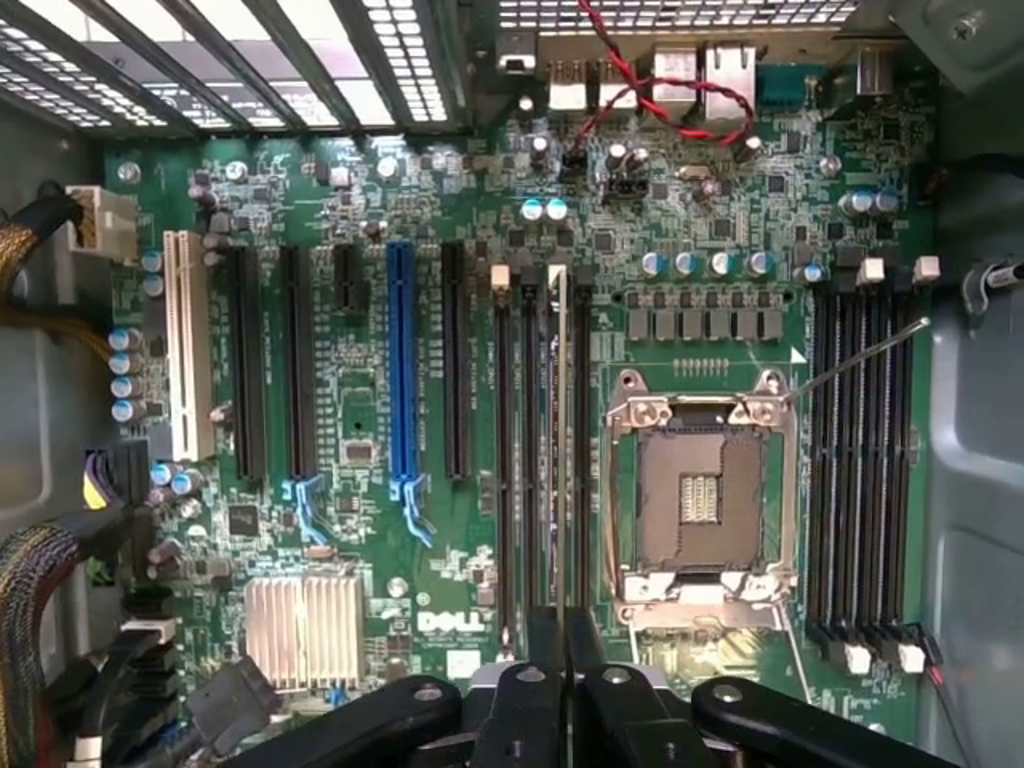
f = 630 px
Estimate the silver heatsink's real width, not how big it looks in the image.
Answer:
46 mm
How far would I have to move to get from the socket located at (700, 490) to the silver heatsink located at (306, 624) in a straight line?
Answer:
164 mm
